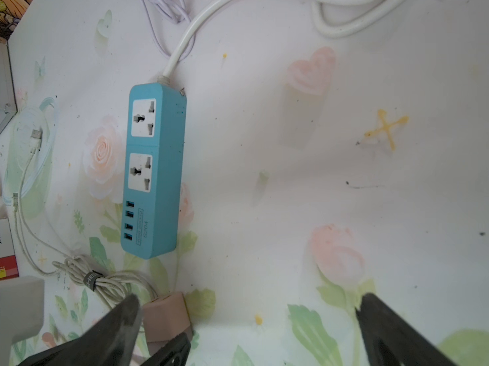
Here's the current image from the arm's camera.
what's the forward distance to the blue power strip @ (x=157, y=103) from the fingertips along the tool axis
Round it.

About 15 centimeters.

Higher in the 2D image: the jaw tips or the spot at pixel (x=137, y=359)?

The jaw tips.

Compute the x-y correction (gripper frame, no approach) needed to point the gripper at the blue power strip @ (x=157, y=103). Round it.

9 centimeters to the left; 5 centimeters up.

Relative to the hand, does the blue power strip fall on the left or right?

Left.

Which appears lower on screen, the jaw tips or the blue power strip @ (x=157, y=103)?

The jaw tips.

